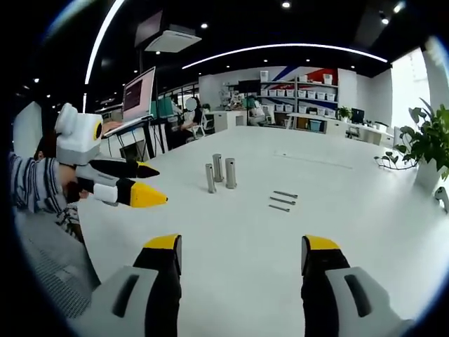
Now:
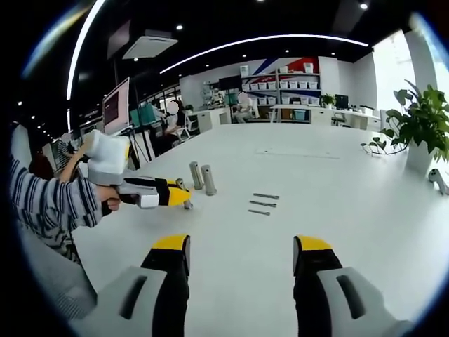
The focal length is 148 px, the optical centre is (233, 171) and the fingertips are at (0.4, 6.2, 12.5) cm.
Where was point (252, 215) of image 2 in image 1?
[271, 210]
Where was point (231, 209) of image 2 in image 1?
[251, 203]
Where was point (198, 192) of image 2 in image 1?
[219, 184]
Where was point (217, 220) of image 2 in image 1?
[237, 212]
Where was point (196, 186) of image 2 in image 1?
[216, 178]
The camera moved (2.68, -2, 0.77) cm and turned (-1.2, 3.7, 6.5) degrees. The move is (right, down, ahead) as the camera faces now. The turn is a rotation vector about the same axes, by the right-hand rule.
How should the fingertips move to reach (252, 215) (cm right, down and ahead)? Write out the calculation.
In image 1: (271, 210)
Lens distortion: too large to triangulate
Depth by eye ≈ 25.2 cm
Right of the camera ≈ 3.3 cm
Down from the camera ≈ 7.7 cm
Offset = (right, down, depth) − fingertips = (3.3, 7.7, 25.2) − (0.4, 6.2, 12.5) = (2.9, 1.5, 12.7) cm
If I closed now, would that point be between the fingertips? no
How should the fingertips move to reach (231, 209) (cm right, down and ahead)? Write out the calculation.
In image 1: (251, 203)
Lens distortion: small
Without the rotation = (251, 203) rotated by (1.2, -3.7, -6.5) degrees = (245, 198)
Shift in x = 245 − 231 = 14 px
Pixels from centre = 245 − 233 = 12 px
Depth = (focal length × move right − pixels from centre × move ahead) / shift = (148 × 2.68 − 12 × 0.77) / 14 = (396.64 − 9.24) / 14 = 387.4 / 14 = 27.7 cm
Right of the camera = (x − centre x) × depth / focal length = (231 − 233) × 27.7 / 148 = -0.4 cm
Down from the camera = (y − centre y) × depth / focal length = (209 − 171) × 27.7 / 148 = 7.1 cm
Offset = (right, down, depth) − fingertips = (-0.4, 7.1, 27.7) − (0.4, 6.2, 12.5) = (-0.8, 0.9, 15.2) cm
If I closed now, would that point be between the fingertips? no
